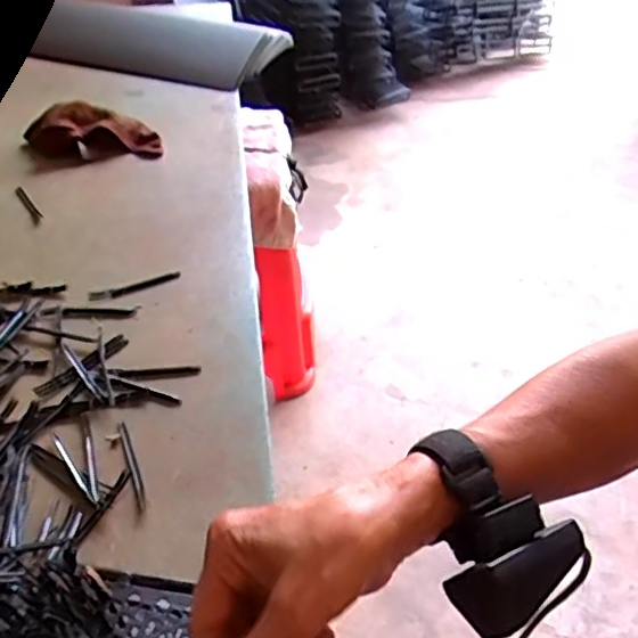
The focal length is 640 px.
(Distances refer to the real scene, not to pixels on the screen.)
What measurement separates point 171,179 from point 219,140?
105 mm

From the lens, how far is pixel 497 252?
5.195 ft

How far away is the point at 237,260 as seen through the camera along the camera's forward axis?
0.71m

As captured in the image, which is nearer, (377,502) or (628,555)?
(377,502)

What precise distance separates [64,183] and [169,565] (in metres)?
0.53

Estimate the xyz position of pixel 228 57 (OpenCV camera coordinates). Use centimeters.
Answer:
(-15.2, -43.8, 107.8)

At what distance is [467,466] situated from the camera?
30.6cm

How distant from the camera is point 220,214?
76.9cm

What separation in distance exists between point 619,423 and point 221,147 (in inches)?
26.30

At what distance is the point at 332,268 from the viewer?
60.61 inches

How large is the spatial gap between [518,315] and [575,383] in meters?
1.15

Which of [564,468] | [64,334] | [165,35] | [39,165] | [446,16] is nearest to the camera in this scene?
[564,468]

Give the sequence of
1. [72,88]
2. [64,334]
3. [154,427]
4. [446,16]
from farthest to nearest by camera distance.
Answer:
[446,16], [72,88], [64,334], [154,427]

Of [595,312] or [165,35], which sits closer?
[165,35]

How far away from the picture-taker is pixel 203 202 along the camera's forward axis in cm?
78.8

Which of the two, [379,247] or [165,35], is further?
[379,247]

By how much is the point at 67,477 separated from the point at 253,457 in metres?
0.15

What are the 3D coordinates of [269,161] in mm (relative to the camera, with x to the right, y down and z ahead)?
(-81, -257, 1046)

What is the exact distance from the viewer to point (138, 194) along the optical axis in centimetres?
79.9

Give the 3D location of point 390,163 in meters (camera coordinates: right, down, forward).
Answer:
(0.196, -0.429, 1.773)

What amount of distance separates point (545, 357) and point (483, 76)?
44.77 inches

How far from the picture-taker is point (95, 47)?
1161 mm

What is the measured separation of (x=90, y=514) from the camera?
1.597 feet
